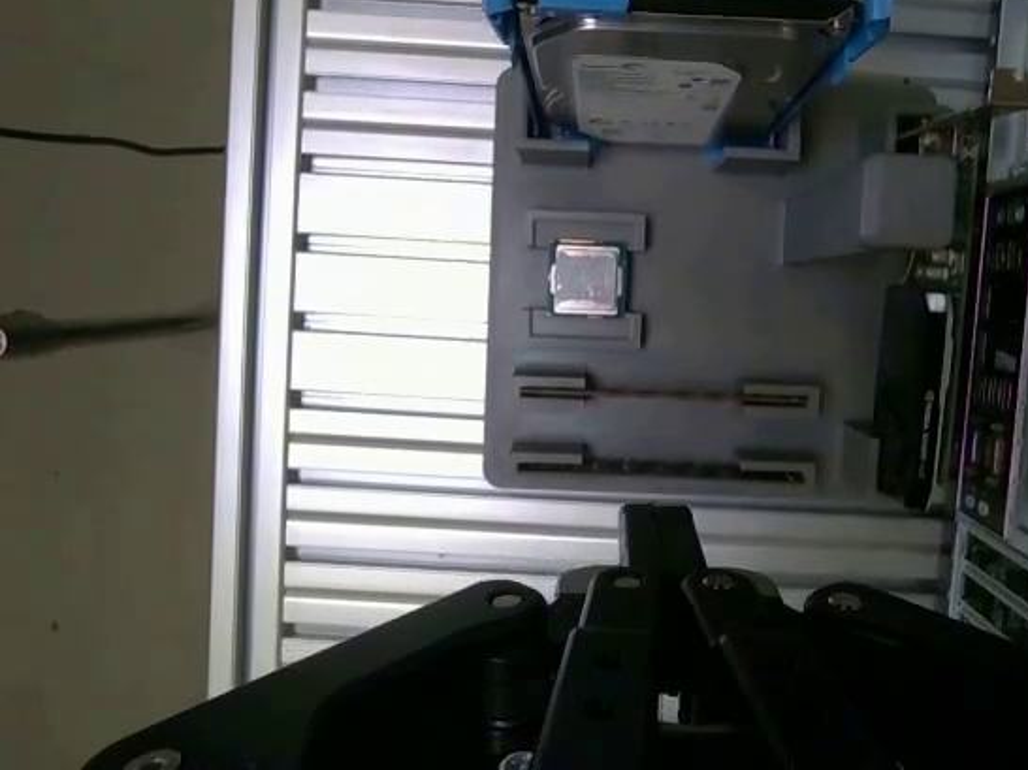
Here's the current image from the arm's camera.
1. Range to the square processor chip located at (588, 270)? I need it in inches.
Around 13.9in
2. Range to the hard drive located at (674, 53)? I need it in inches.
Around 9.4in
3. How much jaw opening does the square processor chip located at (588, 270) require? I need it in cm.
Around 3.6cm
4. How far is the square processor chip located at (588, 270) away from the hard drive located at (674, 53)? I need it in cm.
Around 13.3cm
